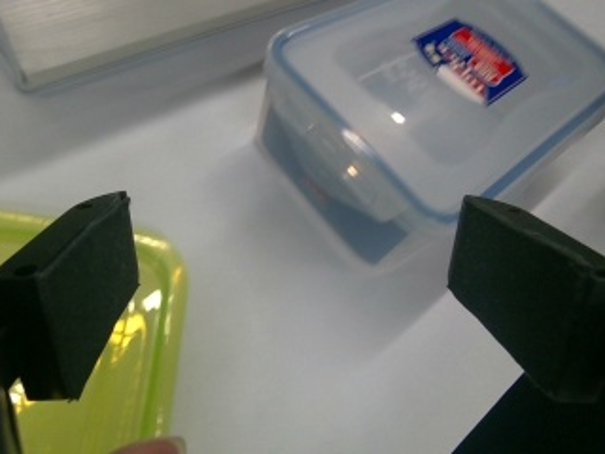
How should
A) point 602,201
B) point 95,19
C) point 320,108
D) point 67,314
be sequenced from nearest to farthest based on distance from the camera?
1. point 67,314
2. point 320,108
3. point 95,19
4. point 602,201

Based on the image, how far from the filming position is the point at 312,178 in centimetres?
21.2

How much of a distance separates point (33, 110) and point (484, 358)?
0.28 meters

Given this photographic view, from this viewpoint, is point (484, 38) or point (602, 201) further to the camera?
point (602, 201)

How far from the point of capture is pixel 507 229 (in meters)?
0.09

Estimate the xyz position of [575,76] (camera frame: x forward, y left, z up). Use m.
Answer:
(0.237, -0.149, 0.082)

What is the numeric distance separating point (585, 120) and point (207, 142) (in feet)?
0.66

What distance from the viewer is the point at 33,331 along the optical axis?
0.07m

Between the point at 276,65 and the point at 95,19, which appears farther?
the point at 95,19

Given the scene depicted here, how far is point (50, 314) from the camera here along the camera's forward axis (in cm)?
6.6

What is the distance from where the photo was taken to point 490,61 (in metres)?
0.22

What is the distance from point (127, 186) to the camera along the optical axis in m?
0.21

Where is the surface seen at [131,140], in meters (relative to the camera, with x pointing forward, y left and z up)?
(0.222, 0.096, 0.048)

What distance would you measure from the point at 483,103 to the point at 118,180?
18.7 cm

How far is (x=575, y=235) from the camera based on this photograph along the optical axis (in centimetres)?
28.2

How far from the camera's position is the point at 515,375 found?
0.726 ft
